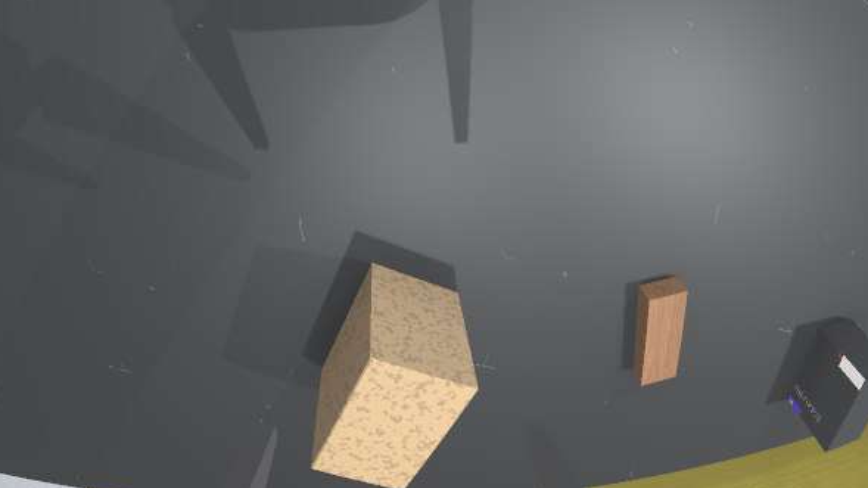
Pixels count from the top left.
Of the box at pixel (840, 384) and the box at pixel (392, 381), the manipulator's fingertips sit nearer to the box at pixel (392, 381).
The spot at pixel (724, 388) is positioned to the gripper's right.
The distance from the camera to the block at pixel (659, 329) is 300 mm.
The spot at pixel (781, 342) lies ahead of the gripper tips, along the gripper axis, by 165 mm.
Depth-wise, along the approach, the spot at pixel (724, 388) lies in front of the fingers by 173 mm.
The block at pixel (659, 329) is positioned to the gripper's right.
